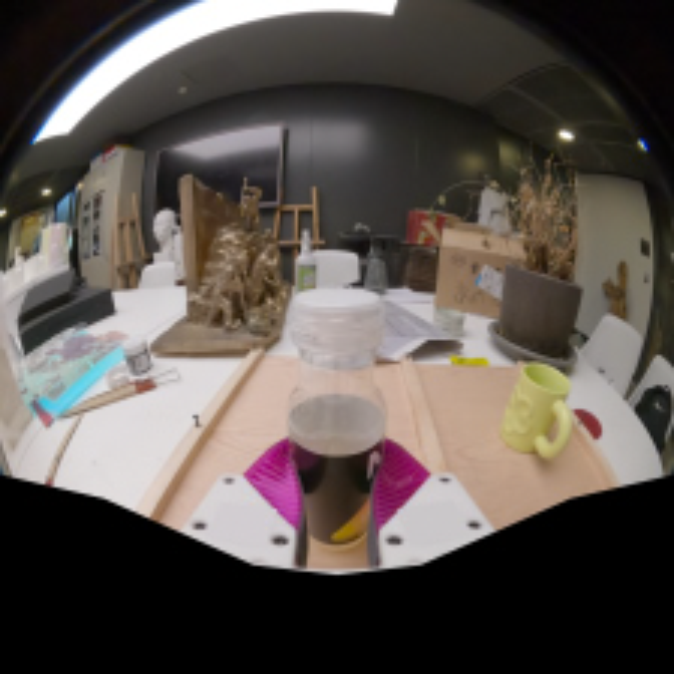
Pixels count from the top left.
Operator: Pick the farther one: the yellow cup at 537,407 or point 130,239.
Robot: point 130,239
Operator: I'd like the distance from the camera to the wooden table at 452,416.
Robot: 0.334m
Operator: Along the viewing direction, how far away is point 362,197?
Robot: 2.229m
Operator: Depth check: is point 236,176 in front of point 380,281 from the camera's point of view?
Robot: nope
